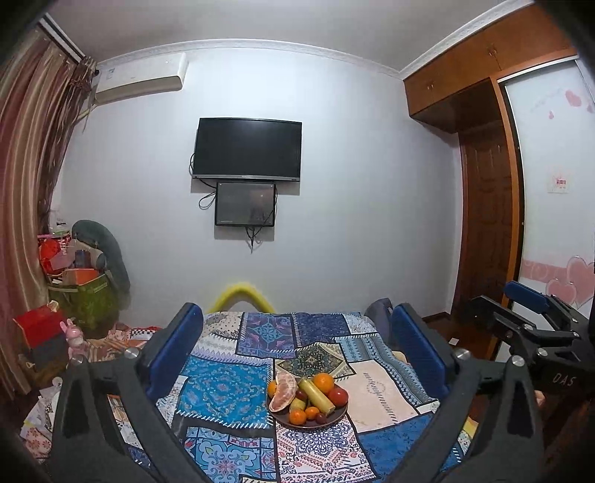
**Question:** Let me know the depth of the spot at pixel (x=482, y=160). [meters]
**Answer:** I'd say 1.570 meters.

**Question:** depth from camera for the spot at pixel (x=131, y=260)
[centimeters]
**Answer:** It's roughly 134.5 centimeters from the lens.

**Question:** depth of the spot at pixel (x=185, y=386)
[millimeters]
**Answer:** 417 millimeters or so.

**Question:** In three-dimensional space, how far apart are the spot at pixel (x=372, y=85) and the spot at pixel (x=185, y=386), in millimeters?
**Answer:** It's about 2322 millimeters.

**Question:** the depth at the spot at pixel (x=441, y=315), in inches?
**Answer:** About 80.6 inches.

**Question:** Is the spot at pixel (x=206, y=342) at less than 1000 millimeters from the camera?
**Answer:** Yep.

